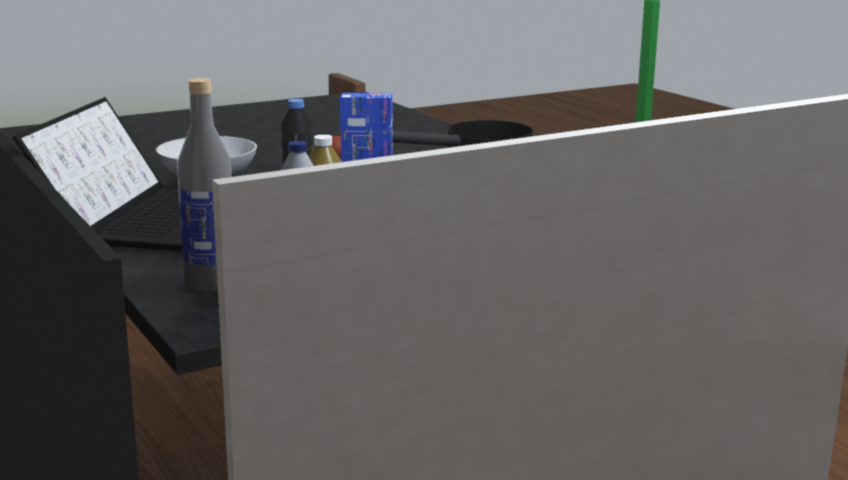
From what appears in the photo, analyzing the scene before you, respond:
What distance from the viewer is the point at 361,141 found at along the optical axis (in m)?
1.986

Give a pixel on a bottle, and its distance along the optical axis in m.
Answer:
(197, 190), 1.553 m

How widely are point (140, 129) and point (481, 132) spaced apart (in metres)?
0.831

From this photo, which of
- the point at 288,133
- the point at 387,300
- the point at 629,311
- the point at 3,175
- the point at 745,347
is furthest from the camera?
the point at 288,133

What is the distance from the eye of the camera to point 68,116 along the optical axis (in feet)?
6.264

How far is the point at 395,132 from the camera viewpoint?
6.668 feet

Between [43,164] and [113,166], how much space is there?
0.620 ft

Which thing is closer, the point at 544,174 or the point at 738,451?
the point at 544,174

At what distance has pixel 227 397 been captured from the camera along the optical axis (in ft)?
3.951

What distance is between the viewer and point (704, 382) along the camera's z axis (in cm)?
158.8

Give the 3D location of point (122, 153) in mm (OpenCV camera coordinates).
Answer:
(-547, -157, 2007)

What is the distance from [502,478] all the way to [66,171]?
35.52 inches

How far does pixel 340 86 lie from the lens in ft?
10.454

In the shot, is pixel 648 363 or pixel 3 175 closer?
pixel 648 363

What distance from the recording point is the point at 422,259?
4.181ft

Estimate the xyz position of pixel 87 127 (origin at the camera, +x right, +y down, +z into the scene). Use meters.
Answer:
(-0.592, -0.198, 1.945)

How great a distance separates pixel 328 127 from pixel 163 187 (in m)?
0.618

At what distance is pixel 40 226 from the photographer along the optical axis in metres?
1.622
